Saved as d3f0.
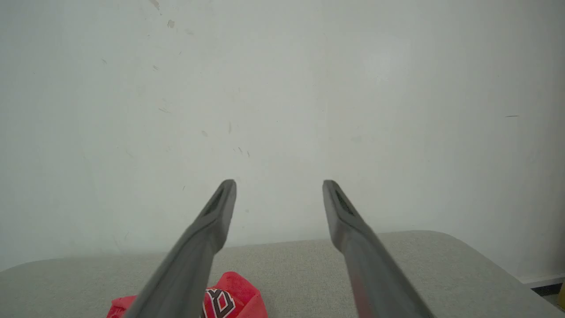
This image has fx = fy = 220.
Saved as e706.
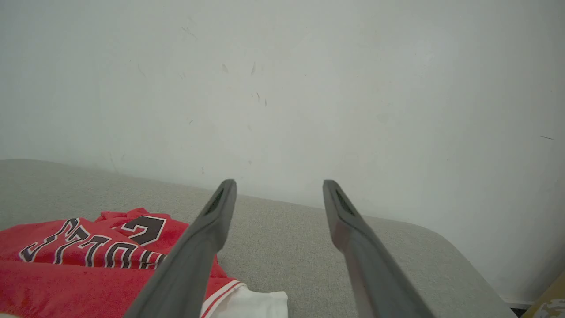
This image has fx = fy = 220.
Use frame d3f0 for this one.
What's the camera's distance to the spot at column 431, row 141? Roughly 52.4 cm from the viewpoint.
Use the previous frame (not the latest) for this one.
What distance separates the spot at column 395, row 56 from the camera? It's 47.1 cm away.
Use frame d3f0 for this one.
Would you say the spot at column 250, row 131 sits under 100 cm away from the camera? Yes
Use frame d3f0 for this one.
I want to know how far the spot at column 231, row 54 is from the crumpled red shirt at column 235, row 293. The distance is about 45.0 cm.
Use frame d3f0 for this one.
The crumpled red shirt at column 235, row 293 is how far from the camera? Maybe 29.8 cm.
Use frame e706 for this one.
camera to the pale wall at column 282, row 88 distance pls Roughly 48.0 cm from the viewpoint.
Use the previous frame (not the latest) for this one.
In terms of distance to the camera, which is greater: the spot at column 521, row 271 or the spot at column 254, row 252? The spot at column 521, row 271 is the farther one.
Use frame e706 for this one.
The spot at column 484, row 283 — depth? That's 34.4 cm.
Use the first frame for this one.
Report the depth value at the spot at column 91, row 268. It's about 44.6 cm away.
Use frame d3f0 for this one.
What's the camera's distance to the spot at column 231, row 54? 46.9 cm from the camera.
